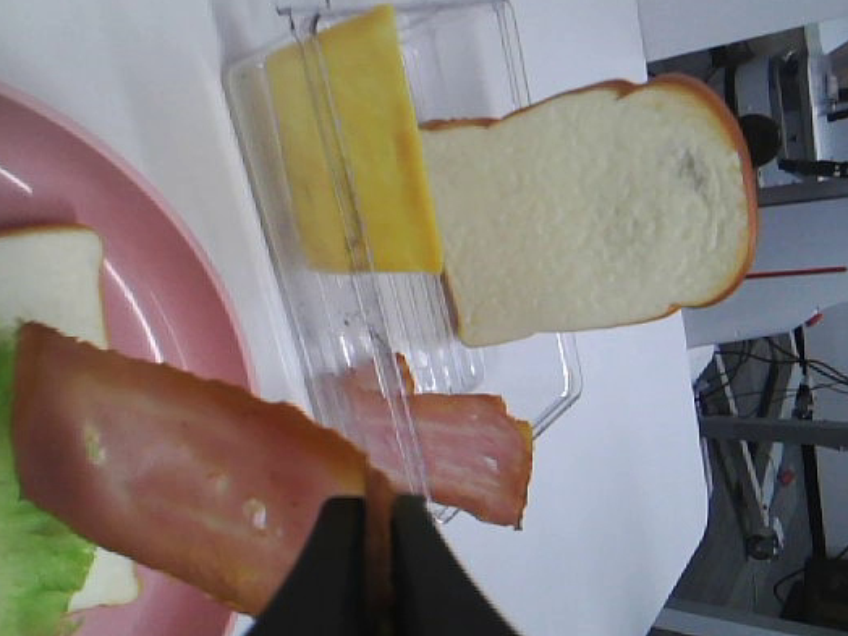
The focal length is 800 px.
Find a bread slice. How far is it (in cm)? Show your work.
Location: (594, 207)
Edges: (575, 91), (616, 324)
Apparent size = √((616 − 575)² + (324 − 91)²) = 237 px
Real size ≈ 9.9 cm
Distance = focal length × real size ÷ apparent size = 800 × 9.9 ÷ 237 = 33.4 cm
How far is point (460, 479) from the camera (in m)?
0.278
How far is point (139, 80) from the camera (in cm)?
26.2
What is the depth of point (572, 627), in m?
0.493
